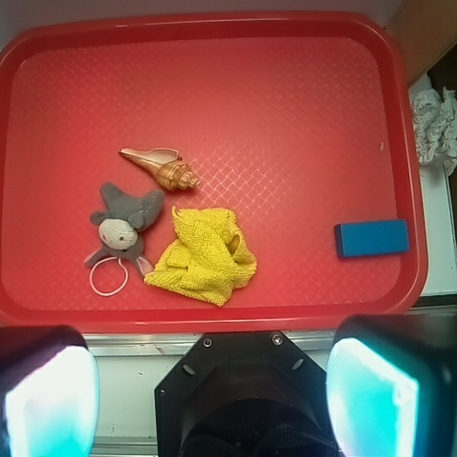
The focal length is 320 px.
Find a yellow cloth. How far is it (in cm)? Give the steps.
Position in the image: (200, 251)
Edges: (192, 298), (220, 208)
Size in the image = √((220 - 192)² + (298 - 208)²) = 94 px
Physical size ≈ 8.0 cm
Depth = focal length × physical size / size in the image = 320 × 8.0 / 94 = 27.2 cm
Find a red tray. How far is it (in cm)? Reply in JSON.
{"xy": [196, 29], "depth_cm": 29.7}
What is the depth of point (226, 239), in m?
0.260
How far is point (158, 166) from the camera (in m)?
0.278
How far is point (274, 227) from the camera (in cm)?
28.0
